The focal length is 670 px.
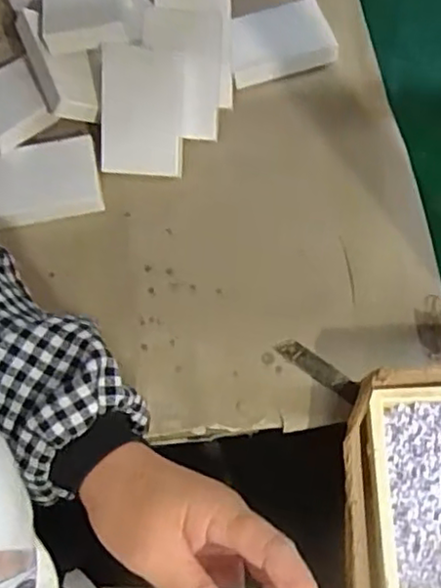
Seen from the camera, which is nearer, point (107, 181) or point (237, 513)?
point (237, 513)

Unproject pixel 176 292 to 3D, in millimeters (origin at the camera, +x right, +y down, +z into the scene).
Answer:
(-39, 1, 627)

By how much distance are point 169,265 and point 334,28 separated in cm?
31.7

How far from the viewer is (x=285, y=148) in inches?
26.91

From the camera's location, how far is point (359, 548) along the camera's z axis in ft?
1.54

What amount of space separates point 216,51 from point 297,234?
7.13 inches

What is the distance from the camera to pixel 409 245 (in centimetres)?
61.6

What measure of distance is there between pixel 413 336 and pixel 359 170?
18.4 centimetres

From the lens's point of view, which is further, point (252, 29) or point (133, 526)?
point (252, 29)

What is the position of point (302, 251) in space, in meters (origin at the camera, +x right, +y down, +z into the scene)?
(0.080, -0.039, 0.642)

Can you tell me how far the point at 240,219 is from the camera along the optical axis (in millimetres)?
663

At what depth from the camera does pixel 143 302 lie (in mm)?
622

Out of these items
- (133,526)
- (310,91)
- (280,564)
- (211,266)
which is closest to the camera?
(280,564)

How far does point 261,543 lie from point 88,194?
444 millimetres

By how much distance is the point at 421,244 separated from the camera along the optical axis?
2.021 ft

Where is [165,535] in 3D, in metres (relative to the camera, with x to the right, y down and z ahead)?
(-0.026, 0.115, 0.311)

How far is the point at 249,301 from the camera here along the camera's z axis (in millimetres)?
619

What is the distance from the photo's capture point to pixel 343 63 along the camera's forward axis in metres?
0.72

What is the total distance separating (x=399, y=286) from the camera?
596 mm

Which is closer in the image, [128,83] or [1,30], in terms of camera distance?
[128,83]

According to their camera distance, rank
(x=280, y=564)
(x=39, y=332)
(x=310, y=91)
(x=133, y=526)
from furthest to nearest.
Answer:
(x=310, y=91)
(x=39, y=332)
(x=133, y=526)
(x=280, y=564)

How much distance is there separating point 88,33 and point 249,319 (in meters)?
0.30

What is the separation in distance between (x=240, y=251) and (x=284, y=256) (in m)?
0.04
